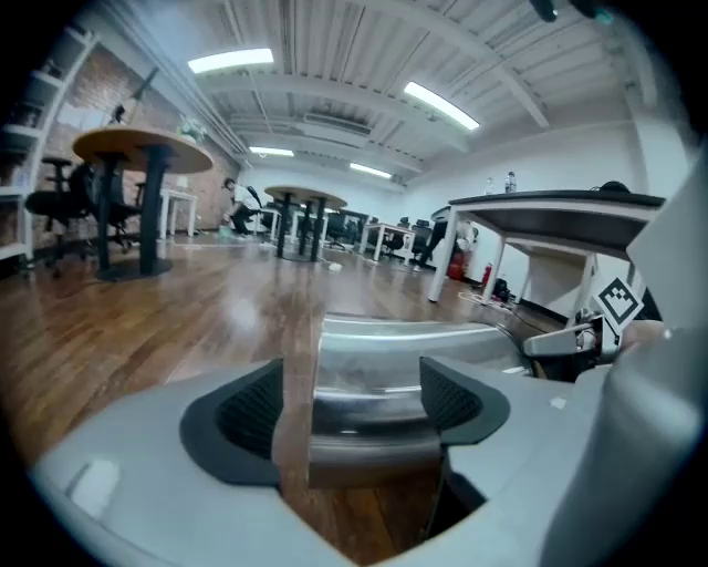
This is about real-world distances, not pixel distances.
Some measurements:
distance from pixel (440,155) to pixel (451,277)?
3.16m
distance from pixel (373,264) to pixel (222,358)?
2.42m
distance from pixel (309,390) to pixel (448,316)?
0.93m
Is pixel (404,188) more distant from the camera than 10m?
No
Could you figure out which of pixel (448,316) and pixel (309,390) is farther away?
Pixel (448,316)
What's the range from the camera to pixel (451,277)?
2.83m
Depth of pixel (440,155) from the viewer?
3.37m
